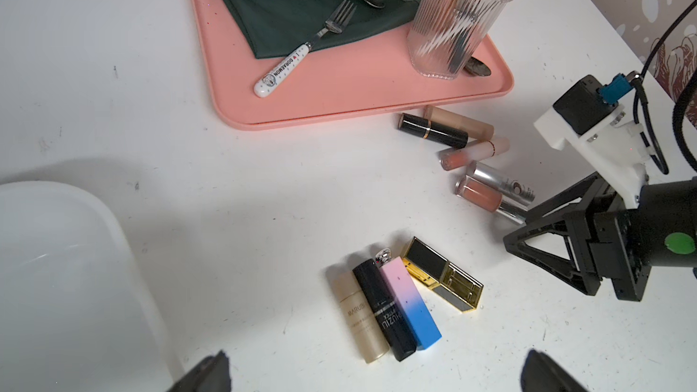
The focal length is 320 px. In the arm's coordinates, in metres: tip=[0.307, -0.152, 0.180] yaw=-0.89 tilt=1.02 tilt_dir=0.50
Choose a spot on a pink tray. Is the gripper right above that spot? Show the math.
Pink tray: at (352, 80)
Going straight down, the gripper lands at: (312, 376)
Offset right in the picture ~ 0.017 m
Offset up in the picture ~ 0.281 m
Picture right, in the arm's axes = (cos(yaw), sin(yaw)) = (cos(-0.89), sin(-0.89)) = (0.629, -0.777)
Picture up, in the arm's axes = (-sin(yaw), cos(yaw)) = (0.777, 0.629)
Move = offset right * picture right + offset up * picture up = 0.017 * (0.629, -0.777) + 0.281 * (0.777, 0.629) = (0.229, 0.164) m
New position = tip + move = (0.307, -0.152) + (0.229, 0.164) = (0.536, 0.012) m
Length of the move = sqrt(0.229**2 + 0.164**2) = 0.282 m
Lined up (within 0.02 m)? 0.282 >= 0.02, so no
